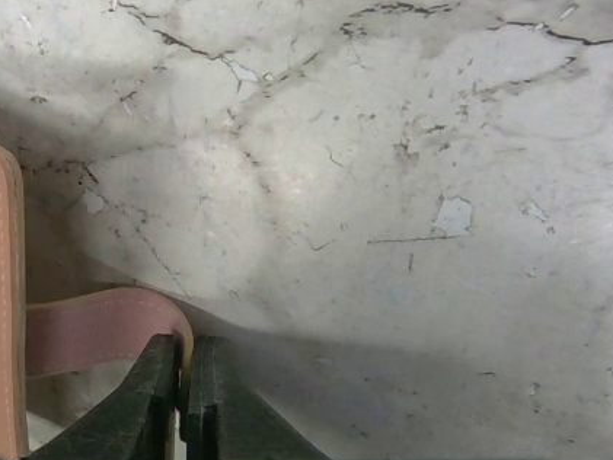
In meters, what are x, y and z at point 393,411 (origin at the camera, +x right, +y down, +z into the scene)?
(0.019, 0.039, 0.138)

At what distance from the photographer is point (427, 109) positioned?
0.12m

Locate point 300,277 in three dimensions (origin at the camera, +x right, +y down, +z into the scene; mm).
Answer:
(-2, 10, 136)

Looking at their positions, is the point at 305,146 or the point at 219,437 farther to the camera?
the point at 305,146

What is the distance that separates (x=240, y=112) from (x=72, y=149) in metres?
0.05

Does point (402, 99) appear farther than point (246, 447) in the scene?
Yes

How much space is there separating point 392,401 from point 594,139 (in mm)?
65

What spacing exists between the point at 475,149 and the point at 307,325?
1.99 inches

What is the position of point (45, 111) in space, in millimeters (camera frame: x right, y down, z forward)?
(-62, -28, 145)

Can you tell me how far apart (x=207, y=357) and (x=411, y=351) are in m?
0.04

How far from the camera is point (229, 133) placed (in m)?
0.13

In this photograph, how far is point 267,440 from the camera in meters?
0.08

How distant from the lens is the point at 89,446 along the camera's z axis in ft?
0.26

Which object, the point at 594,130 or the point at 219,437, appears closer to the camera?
the point at 219,437

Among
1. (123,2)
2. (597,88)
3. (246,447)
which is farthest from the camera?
(123,2)

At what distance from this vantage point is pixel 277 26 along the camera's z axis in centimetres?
12.2

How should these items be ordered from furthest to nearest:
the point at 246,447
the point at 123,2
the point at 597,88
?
the point at 123,2, the point at 597,88, the point at 246,447

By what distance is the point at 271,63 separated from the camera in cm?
12.4

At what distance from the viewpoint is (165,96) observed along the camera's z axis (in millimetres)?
133

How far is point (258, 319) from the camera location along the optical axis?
0.14 metres

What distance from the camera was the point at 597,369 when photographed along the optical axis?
0.12m

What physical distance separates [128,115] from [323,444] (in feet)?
0.29
